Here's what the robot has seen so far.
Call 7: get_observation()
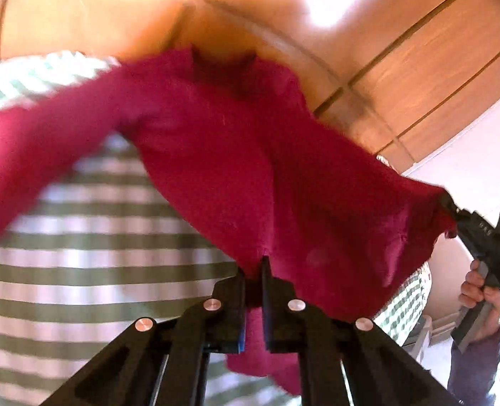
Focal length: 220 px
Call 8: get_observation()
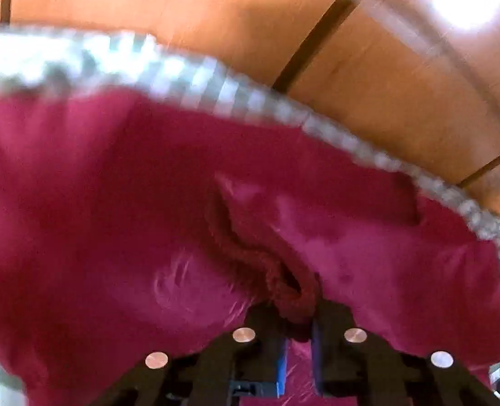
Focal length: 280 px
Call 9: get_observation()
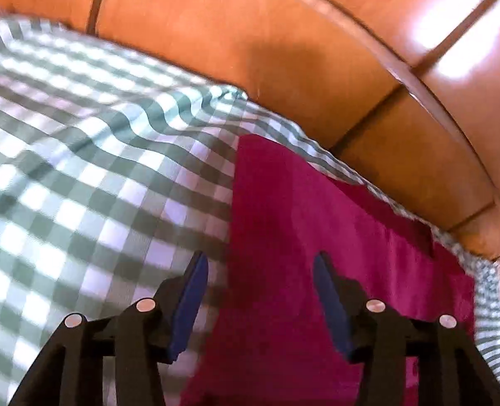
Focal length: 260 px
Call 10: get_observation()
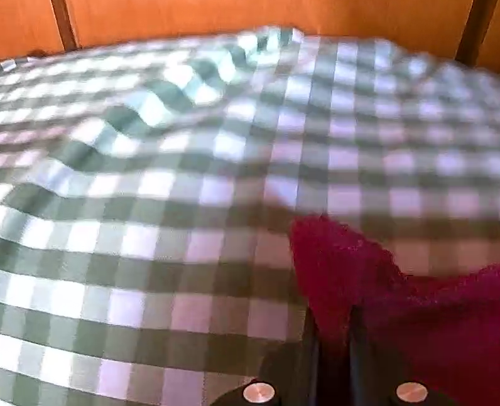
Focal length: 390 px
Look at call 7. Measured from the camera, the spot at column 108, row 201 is 16.3 cm away.
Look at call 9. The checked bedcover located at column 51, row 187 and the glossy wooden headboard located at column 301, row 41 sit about 28.4 cm from each other.
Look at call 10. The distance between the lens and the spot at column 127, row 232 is 16.6 cm.
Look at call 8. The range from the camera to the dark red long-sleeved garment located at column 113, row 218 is 12.3 cm.
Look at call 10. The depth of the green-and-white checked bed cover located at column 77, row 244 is 16.5 cm.
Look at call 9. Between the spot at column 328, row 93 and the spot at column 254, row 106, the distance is 10.5 cm.
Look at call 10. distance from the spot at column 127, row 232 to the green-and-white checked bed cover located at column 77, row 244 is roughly 2.6 cm
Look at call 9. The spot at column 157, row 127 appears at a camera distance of 17.5 cm.
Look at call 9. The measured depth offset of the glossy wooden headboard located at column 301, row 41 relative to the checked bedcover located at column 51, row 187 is 13.3 cm.
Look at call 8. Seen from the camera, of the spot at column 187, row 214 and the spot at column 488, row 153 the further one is the spot at column 488, row 153.
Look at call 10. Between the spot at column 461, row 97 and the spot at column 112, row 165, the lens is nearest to the spot at column 112, row 165.
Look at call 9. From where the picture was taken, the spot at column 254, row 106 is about 26.6 cm away.
